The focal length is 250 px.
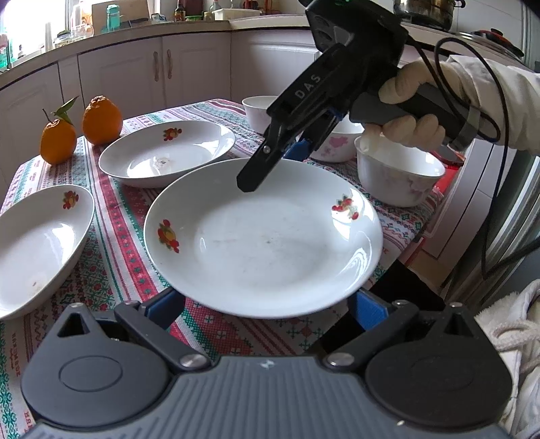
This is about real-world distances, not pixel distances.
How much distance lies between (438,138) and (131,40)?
1.14 metres

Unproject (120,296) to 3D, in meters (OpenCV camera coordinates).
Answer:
(-0.109, 0.052, 0.159)

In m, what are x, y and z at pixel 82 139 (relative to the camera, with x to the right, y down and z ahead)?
(-0.403, -0.191, 0.415)

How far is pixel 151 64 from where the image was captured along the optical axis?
849 mm

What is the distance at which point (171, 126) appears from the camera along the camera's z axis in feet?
1.17

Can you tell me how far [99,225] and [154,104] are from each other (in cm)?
101.0

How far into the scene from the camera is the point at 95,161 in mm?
330

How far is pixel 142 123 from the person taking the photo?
0.47m

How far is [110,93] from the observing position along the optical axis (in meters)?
0.80

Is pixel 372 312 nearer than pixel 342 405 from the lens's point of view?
No

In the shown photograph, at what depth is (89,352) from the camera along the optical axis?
5.2cm

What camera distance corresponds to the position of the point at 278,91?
992 mm

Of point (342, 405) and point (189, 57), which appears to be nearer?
point (342, 405)

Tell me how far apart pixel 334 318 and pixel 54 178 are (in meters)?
0.43

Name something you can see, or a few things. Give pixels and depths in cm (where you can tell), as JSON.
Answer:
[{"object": "bowl", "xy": [398, 176], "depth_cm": 21.6}, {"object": "pot", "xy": [429, 12]}, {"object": "cluttered counter", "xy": [134, 25]}]

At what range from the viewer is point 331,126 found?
0.790ft

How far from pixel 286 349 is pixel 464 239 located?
0.87 metres

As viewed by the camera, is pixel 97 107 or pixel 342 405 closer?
pixel 342 405
